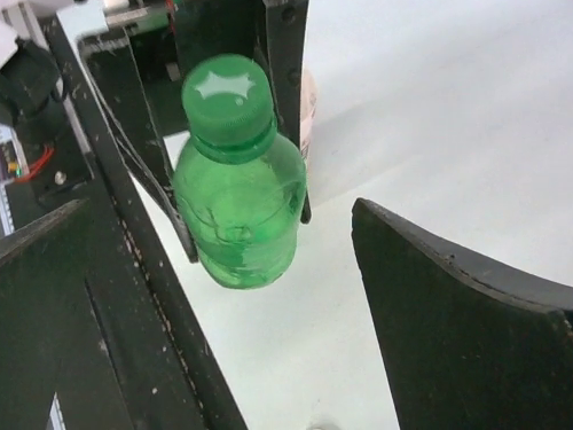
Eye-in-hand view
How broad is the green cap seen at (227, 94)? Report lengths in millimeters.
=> About 28 millimeters, judging by the image.
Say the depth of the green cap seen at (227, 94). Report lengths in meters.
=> Looks like 0.145 meters.
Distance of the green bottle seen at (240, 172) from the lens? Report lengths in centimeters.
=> Somewhere near 16.4 centimeters.
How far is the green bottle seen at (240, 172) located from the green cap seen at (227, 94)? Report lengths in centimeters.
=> Just about 3.2 centimeters.
